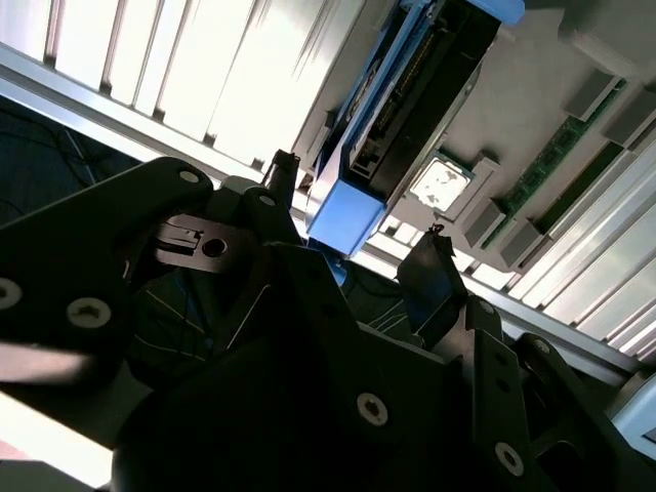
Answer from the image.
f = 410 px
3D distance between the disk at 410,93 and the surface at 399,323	136.5 cm
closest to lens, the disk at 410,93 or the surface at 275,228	the surface at 275,228
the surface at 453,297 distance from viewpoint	12.4 cm
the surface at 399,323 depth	143.8 cm
